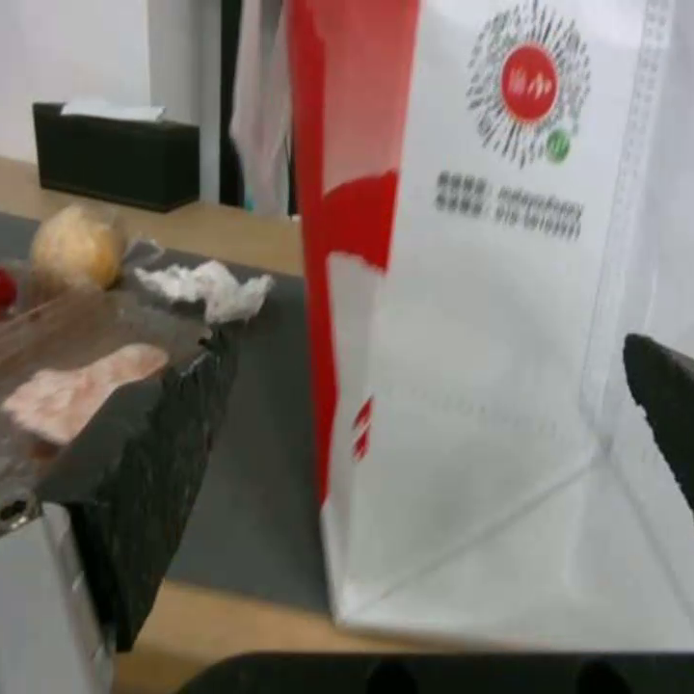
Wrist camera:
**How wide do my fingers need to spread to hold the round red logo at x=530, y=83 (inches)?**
0.8 inches

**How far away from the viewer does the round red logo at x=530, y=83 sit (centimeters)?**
17.2 centimeters

